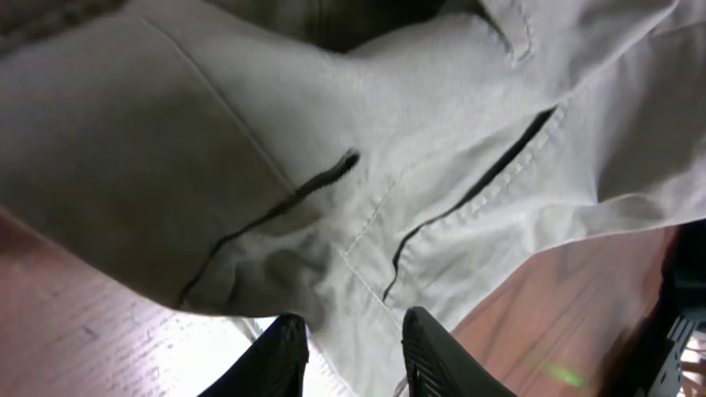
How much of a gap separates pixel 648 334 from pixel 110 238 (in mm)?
528

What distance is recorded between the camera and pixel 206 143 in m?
0.120

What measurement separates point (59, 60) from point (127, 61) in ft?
0.054

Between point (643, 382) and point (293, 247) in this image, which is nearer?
point (293, 247)

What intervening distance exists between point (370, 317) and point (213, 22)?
13.2cm

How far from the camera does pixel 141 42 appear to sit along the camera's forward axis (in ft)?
0.349

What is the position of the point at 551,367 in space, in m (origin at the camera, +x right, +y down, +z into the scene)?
(0.167, 0.145, 0.305)

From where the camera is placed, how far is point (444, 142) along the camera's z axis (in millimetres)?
149

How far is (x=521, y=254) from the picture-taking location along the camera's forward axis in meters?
0.219

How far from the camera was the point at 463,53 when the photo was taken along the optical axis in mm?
122

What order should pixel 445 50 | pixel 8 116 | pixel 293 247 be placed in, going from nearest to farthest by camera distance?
pixel 8 116
pixel 445 50
pixel 293 247

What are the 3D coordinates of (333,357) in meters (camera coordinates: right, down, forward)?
(-0.010, 0.071, 0.159)

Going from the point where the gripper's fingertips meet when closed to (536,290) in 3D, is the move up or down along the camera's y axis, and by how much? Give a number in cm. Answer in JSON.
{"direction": "down", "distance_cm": 3.9}

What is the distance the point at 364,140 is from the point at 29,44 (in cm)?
10.4

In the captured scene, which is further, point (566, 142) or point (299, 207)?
point (566, 142)

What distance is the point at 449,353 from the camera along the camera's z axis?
0.067m

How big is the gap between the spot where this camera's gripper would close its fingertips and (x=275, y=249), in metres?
0.054

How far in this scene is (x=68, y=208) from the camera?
105 millimetres

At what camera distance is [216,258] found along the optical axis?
0.424 ft

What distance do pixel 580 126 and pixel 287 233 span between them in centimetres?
16.6

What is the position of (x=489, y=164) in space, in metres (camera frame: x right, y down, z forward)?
(0.067, -0.017, 0.180)

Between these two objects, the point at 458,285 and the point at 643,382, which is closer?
the point at 458,285

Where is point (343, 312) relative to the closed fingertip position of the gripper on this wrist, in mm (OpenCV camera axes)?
(-4, 16, 60)

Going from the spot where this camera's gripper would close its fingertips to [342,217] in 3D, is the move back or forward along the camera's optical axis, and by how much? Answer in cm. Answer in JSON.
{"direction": "forward", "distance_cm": 5.2}

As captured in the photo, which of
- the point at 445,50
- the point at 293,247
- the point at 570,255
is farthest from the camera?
the point at 570,255

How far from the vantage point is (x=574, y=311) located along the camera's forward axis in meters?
0.319

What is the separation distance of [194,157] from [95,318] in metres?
0.070
